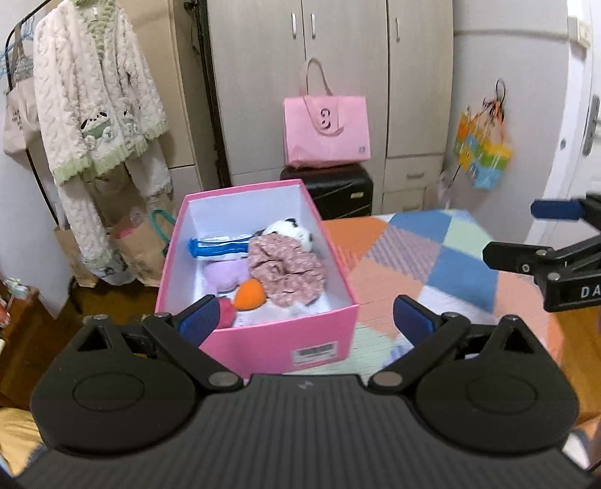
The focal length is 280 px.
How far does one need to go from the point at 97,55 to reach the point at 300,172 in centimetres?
86.7

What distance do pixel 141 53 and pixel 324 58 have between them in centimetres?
70.2

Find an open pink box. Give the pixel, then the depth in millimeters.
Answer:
[263,344], 256 millimeters

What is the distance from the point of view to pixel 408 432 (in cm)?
4.2

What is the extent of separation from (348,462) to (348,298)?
252 millimetres

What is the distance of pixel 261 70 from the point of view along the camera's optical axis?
90.7cm

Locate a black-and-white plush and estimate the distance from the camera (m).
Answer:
(291, 229), 0.422 m

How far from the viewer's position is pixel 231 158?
42.92 inches

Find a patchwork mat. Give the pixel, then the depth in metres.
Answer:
(443, 263), 0.441 metres

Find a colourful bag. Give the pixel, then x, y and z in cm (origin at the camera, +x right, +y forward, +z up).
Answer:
(486, 152), at (63.9, 79.9, 27.8)

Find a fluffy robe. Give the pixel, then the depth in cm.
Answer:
[94,113], 61.3 cm

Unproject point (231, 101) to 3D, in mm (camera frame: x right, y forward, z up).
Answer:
(-271, 957, 493)

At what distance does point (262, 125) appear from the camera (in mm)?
1031

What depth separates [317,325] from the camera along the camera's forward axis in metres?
0.254

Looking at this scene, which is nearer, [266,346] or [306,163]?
[266,346]

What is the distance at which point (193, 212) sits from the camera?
462 millimetres

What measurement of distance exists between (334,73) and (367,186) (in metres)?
0.460

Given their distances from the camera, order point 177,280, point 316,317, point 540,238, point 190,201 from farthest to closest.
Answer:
point 540,238
point 190,201
point 177,280
point 316,317

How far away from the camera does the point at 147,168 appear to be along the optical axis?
104.1cm

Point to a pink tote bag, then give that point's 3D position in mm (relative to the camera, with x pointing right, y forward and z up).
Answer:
[325, 131], at (79, 974, 364)

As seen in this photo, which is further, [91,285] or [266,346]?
[91,285]

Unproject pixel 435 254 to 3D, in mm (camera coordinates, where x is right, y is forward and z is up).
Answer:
(236, 462, -39)

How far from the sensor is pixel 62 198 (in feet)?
2.022
